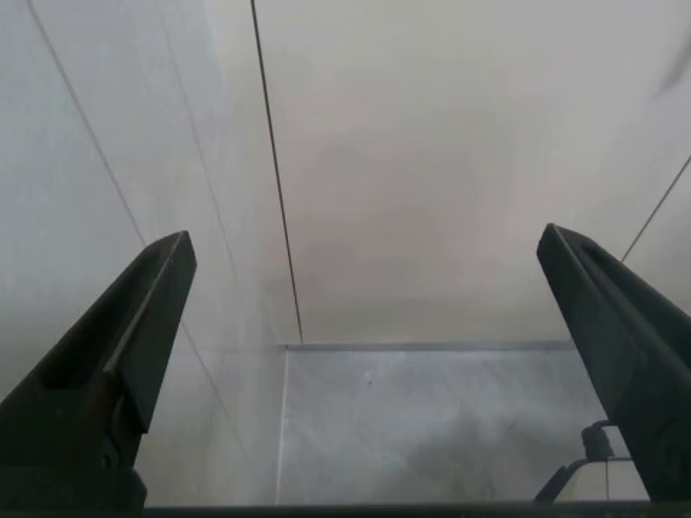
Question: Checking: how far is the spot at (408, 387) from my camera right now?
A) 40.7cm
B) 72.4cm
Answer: B) 72.4cm

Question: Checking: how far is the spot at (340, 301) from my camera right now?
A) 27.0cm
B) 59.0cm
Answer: B) 59.0cm

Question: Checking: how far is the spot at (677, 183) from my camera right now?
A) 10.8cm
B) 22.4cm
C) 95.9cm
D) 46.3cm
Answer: D) 46.3cm

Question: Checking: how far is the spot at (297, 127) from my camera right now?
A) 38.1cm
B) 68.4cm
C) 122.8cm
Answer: A) 38.1cm

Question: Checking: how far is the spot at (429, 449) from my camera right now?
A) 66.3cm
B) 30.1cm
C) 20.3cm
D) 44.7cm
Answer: A) 66.3cm

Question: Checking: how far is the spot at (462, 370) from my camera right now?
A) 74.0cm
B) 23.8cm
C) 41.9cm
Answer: A) 74.0cm

